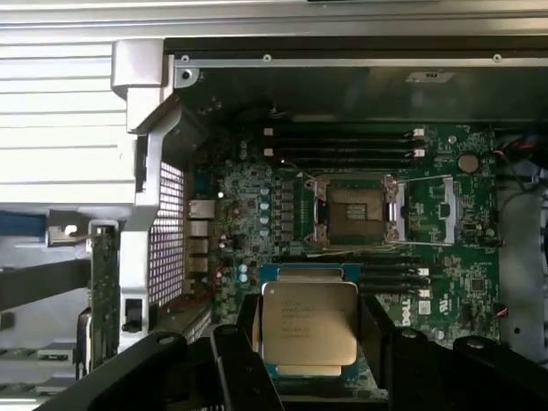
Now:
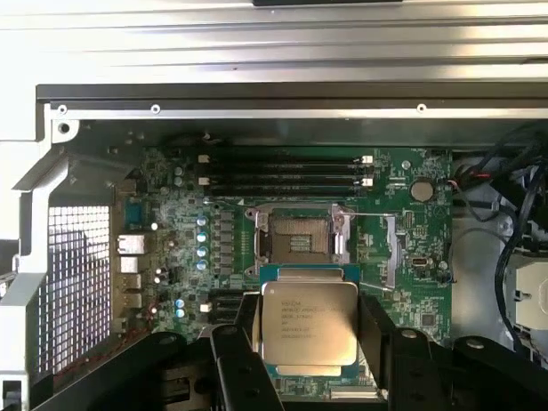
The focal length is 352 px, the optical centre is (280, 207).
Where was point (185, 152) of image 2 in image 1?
[248, 128]
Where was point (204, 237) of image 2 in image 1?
[266, 206]
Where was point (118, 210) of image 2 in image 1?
[190, 178]
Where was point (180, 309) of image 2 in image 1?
[243, 273]
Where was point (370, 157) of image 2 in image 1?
[422, 130]
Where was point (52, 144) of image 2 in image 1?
[174, 89]
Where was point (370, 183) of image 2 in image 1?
[422, 154]
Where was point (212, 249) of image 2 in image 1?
[273, 218]
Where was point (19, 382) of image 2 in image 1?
[140, 301]
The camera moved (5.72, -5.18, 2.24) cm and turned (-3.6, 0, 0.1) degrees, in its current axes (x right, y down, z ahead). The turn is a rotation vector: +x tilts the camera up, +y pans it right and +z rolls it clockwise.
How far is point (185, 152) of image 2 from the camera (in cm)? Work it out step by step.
In image 1: (248, 128)
Lens distortion: small
With the camera's turn undone = (248, 128) rotated by (3.6, 0, -0.1) degrees = (247, 104)
Disparity in x = 247 - 185 = 62 px
Pixels from centre = 247 - 280 = -33 px
Depth = (focal length * move right - pixels from centre * move ahead) / disparity = (352 * 5.72 - (-33) * 2.24) / 62 = (2013.44 - (-73.92)) / 62 = 2087.36 / 62 = 33.7 cm
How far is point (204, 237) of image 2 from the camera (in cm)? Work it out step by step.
In image 1: (266, 206)
Lens distortion: small
With the camera's turn undone = (266, 206) rotated by (3.6, 0, -0.1) degrees = (266, 184)
Disparity in x = 266 - 204 = 62 px
Pixels from centre = 266 - 280 = -14 px
Depth = (focal length * move right - pixels from centre * move ahead) / disparity = (352 * 5.72 - (-14) * 2.24) / 62 = (2013.44 - (-31.36)) / 62 = 2044.8 / 62 = 33.0 cm
